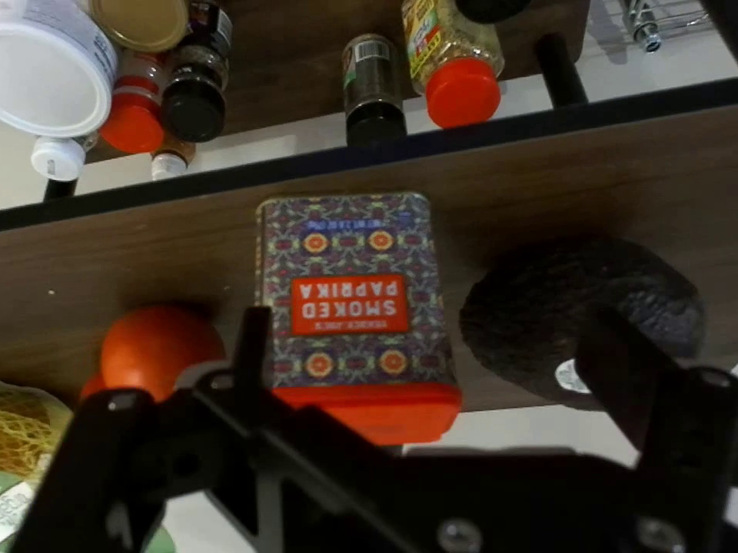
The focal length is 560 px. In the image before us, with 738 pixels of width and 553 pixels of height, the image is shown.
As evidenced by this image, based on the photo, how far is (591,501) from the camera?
0.089 meters

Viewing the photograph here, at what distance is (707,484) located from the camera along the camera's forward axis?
84 mm

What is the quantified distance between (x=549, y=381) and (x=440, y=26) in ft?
1.084

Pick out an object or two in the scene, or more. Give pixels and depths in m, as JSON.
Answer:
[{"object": "paler lid", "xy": [34, 80], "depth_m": 0.394}]

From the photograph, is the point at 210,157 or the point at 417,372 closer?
the point at 417,372

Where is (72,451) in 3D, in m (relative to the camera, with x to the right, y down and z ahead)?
(-0.049, 0.029, 0.090)

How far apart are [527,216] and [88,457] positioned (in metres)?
0.191

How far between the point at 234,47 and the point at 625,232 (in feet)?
1.427

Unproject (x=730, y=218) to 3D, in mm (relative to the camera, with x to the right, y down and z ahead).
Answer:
(149, -24, 247)

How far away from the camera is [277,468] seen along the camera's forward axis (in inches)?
3.55

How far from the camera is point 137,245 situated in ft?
0.761

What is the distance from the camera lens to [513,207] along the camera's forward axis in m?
0.230

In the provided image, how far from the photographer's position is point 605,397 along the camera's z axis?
15.2cm

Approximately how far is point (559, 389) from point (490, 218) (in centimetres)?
7.2

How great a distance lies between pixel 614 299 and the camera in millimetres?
206

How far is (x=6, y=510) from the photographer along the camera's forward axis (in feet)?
1.178

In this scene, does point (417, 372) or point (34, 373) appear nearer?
point (417, 372)

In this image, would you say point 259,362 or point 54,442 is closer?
point 259,362
